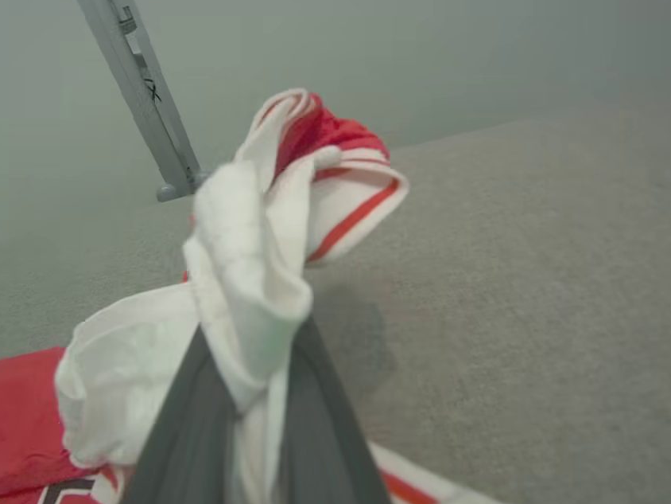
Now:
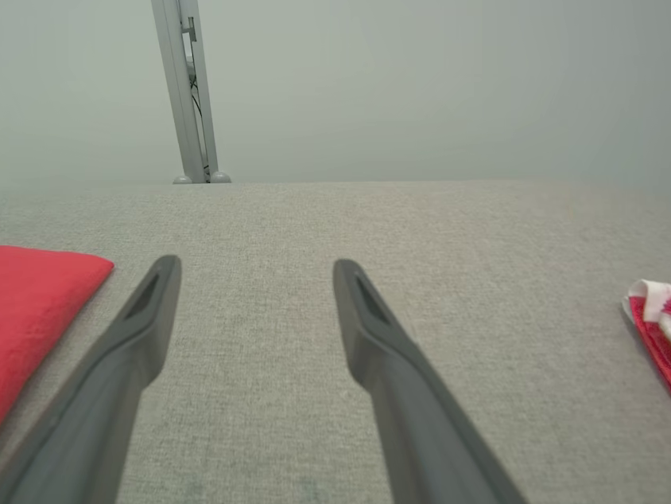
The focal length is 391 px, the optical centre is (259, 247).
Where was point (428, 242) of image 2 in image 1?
[456, 233]
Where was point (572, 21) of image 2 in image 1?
out of view
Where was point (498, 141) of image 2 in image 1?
[506, 64]
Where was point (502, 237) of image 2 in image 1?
[551, 206]
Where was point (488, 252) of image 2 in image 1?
[539, 232]
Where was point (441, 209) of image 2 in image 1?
[462, 178]
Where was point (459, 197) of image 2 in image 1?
[482, 156]
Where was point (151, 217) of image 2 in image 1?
[113, 264]
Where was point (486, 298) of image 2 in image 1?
[553, 310]
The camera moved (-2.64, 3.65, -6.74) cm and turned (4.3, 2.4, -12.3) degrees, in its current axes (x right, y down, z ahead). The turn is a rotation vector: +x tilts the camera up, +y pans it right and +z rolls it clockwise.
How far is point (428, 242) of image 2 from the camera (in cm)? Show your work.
Match in image 1: (456, 233)
Lens distortion: small
Without the rotation = (456, 233) rotated by (-4.3, -2.4, 12.3) degrees = (432, 302)
Disparity in y = 302 - 242 = 60 px
Pixels from centre = 302 - 247 = 55 px
Depth = (focal length * move down - pixels from centre * move ahead) / disparity = (391 * 3.65 - 55 * (-6.74)) / 60 = (1427.15 - (-370.7)) / 60 = 1797.85 / 60 = 30.0 cm
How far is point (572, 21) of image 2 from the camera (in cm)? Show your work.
Match in image 1: out of view, so can't triangulate
Estimated depth ≈ 52.9 cm
